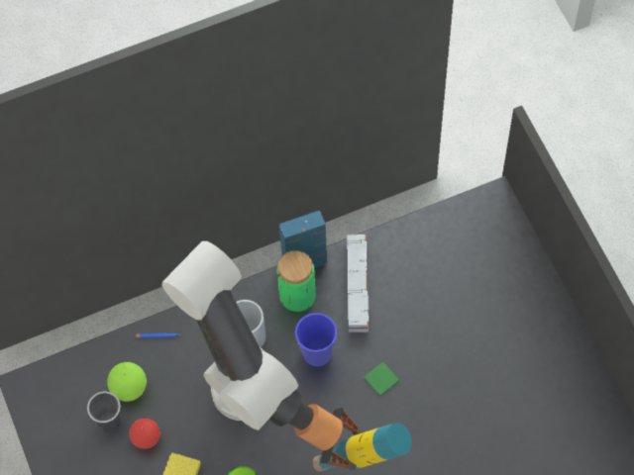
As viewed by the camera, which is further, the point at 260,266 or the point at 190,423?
the point at 260,266

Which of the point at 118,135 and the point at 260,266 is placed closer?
the point at 118,135

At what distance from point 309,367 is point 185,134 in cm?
57.6

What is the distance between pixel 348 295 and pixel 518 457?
0.481 meters

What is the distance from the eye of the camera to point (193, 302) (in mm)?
2878

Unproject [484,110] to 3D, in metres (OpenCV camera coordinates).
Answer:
(0.443, -0.336, 4.316)

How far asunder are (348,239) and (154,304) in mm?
822

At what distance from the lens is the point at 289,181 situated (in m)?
3.906

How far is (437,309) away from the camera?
11.212ft

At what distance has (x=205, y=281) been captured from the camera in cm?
288.9

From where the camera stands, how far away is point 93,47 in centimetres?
442.9

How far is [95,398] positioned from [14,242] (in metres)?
0.519

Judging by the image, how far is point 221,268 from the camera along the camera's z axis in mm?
2901

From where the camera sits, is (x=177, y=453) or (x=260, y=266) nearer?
(x=177, y=453)

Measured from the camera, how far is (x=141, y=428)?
10.699 ft

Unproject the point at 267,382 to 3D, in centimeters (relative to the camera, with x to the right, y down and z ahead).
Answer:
(-8.7, 25.8, 291.0)

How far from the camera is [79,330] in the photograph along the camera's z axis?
4.074 metres
